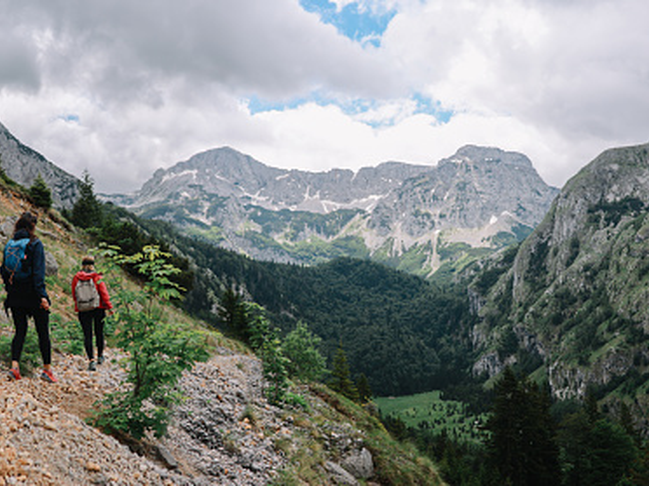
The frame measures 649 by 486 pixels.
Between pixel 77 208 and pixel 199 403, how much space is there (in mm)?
54949

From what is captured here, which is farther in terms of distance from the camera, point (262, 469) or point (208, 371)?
point (208, 371)

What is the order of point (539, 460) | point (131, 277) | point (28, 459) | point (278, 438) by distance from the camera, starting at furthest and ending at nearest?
1. point (539, 460)
2. point (131, 277)
3. point (278, 438)
4. point (28, 459)

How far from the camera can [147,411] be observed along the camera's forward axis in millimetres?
8988

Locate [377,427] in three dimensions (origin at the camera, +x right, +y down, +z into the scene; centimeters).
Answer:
(287, 1107, 2827)

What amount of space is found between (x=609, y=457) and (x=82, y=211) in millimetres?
78406

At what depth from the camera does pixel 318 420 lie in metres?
17.9

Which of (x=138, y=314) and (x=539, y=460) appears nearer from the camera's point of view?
(x=138, y=314)

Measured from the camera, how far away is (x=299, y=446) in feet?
45.0

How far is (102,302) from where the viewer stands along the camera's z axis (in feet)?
35.8

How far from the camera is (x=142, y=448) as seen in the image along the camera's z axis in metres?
8.28

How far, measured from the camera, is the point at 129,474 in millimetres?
6910

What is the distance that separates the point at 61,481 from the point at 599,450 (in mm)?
78149

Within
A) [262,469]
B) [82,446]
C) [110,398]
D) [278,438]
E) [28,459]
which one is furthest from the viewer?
[278,438]

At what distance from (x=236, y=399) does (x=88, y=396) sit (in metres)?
6.58

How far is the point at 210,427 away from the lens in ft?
38.8

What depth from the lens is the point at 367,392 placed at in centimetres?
7138

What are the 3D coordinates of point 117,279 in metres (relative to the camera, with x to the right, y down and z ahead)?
(-4.38, 0.77, 8.93)

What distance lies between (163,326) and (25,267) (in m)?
3.33

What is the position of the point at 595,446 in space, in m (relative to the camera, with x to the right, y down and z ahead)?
(35.89, 27.94, 70.41)

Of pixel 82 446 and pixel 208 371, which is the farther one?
pixel 208 371

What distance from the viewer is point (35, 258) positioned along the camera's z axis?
8.67 meters

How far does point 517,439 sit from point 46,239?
200ft
